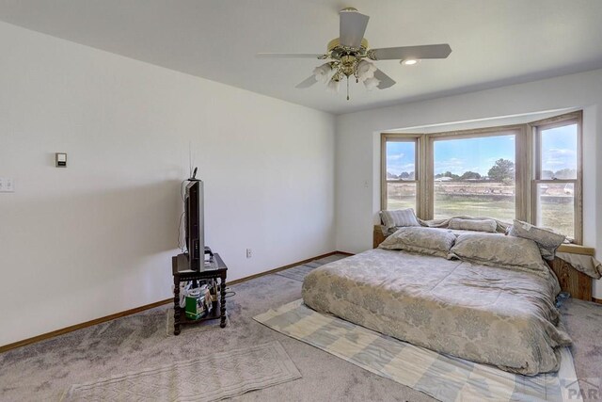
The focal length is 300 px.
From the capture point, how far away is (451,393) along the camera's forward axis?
71.3 inches

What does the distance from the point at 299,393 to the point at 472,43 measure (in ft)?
9.67

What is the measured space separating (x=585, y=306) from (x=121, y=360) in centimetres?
425

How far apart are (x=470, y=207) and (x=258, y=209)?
3.10 meters

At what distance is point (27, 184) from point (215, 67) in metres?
1.90

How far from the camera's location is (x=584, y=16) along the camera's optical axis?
2.11m

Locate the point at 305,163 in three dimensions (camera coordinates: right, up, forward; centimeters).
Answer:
(7, 59, 474)

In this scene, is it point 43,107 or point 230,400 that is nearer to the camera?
point 230,400

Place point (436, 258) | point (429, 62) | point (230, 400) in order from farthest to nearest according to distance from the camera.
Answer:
point (436, 258) → point (429, 62) → point (230, 400)

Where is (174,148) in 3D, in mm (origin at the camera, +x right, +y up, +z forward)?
(-1343, 559, 3209)

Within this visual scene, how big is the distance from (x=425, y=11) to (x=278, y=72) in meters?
1.55

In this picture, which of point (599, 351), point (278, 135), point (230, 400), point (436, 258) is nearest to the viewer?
point (230, 400)

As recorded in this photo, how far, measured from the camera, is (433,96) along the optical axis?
4070 millimetres

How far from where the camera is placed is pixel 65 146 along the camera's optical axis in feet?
8.36

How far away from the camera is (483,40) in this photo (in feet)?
8.07

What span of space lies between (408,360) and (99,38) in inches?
136

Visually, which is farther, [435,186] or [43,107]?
[435,186]

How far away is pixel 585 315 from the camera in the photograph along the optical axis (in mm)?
2822

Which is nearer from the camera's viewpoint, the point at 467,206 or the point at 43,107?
the point at 43,107

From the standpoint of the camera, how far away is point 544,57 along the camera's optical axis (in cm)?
281

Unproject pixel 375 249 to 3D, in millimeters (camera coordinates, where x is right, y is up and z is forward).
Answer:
(966, -632, 3904)

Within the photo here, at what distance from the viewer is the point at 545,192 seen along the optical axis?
378 centimetres

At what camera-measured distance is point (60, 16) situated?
216 cm
